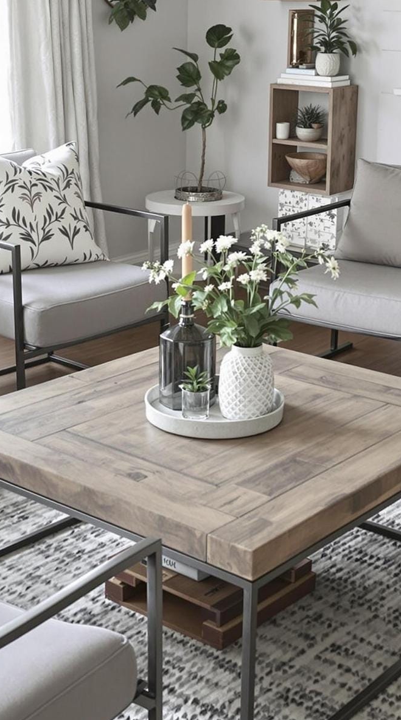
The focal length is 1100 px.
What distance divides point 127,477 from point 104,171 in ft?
12.7

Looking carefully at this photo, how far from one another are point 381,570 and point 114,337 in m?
2.39

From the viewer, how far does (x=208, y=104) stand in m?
6.19

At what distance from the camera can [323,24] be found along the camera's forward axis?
5.57 m

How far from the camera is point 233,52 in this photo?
18.5 feet

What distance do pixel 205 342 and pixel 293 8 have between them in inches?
140

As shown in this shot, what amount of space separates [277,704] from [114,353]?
2.62 meters

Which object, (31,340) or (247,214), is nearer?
(31,340)

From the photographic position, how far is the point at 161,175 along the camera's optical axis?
20.8 feet

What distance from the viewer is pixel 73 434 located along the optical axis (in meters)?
2.53

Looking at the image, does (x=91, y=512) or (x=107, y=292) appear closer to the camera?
(x=91, y=512)

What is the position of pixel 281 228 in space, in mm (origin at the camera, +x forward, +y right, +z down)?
(5324, 391, -637)

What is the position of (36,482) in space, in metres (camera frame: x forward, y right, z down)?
(2.34, -0.35, 0.26)

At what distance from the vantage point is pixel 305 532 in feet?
7.01

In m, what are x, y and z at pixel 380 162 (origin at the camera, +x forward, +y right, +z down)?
(5.22, 0.86, -0.93)

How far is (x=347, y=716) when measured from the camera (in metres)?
2.33

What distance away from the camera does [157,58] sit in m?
6.10

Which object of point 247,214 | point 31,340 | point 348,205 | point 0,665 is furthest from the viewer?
point 247,214

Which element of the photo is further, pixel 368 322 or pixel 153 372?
pixel 368 322

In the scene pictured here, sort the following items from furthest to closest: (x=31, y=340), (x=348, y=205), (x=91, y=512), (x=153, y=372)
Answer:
(x=348, y=205) → (x=31, y=340) → (x=153, y=372) → (x=91, y=512)

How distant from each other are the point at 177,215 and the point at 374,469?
12.2 ft

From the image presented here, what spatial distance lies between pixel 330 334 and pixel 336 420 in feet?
8.33

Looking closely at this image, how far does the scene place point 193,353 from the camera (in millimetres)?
2629
